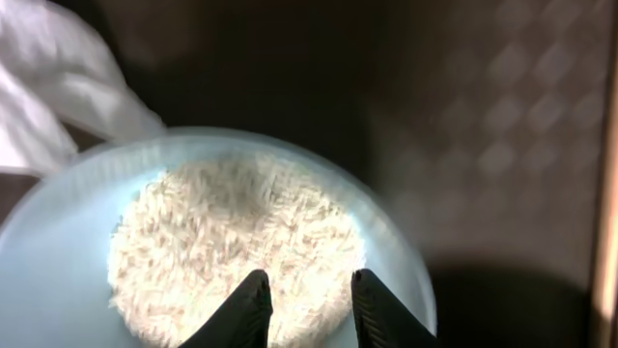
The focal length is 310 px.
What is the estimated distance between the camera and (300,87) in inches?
4.35

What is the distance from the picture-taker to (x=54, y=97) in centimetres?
9.7

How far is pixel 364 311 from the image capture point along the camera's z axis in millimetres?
79

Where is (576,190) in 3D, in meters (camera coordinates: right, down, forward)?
(0.106, 0.006, 0.123)

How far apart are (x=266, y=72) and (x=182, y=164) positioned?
4.4cm

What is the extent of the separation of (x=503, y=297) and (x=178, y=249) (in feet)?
0.456

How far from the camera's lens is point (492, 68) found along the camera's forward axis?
110 mm

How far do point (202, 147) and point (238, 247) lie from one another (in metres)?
0.040

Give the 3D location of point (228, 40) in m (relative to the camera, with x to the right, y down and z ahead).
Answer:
(-0.028, -0.046, 0.106)

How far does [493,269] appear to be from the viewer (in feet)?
0.437

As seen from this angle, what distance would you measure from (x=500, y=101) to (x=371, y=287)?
84 mm

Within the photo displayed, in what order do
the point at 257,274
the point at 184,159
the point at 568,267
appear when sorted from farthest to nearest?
the point at 568,267, the point at 184,159, the point at 257,274

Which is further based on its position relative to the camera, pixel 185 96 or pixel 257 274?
pixel 185 96

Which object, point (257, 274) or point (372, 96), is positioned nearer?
point (257, 274)

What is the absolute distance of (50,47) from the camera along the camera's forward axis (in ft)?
0.310

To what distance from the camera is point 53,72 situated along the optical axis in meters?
0.096

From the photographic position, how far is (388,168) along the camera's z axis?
0.392 feet

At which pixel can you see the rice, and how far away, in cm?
(232, 232), 11.8 cm

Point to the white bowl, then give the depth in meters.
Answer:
(58,202), 0.097 meters
